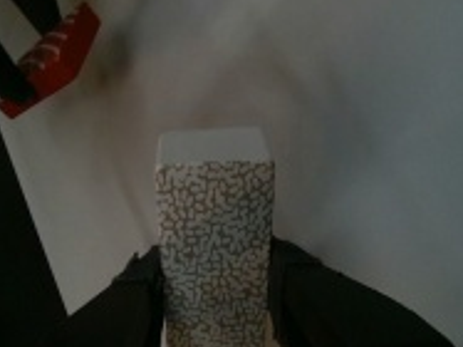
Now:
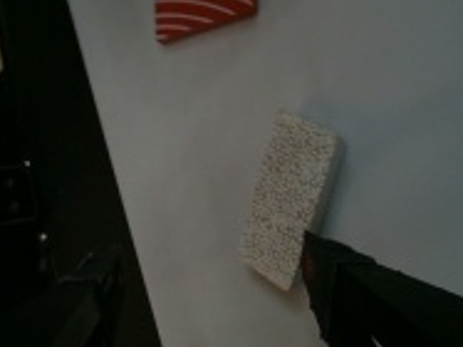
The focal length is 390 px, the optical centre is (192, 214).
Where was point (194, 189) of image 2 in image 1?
[124, 246]
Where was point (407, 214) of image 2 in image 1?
[356, 217]
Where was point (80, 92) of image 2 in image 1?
[3, 169]
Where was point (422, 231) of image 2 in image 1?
[377, 234]
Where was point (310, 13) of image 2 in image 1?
[218, 19]
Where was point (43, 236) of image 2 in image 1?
out of view
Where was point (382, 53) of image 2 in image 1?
[299, 40]
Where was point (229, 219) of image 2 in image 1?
hidden
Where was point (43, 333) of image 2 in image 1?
on the gripper
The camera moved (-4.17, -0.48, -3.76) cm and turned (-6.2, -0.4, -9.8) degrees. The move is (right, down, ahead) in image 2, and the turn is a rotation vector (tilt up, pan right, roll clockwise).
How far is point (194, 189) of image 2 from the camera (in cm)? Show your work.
Same point in image 1: (124, 246)
Lens distortion: small, but non-square pixels can throw off triangulation
Depth by eye ≈ 28.1 cm
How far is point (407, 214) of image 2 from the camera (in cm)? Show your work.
Same point in image 1: (356, 217)
Lens distortion: small
With the camera's turn undone = (356, 217) rotated by (6.2, 0.4, 9.8) degrees = (360, 203)
Shift in x = 360 - 407 = -47 px
Pixels from centre = 360 - 192 = 168 px
Depth = (focal length × move right - pixels from centre × move ahead) / shift = (390 × (-4.17) - 168 × (-3.76)) / (-47) = (-1626.3 - (-631.68)) / (-47) = -994.62 / (-47) = 21.2 cm
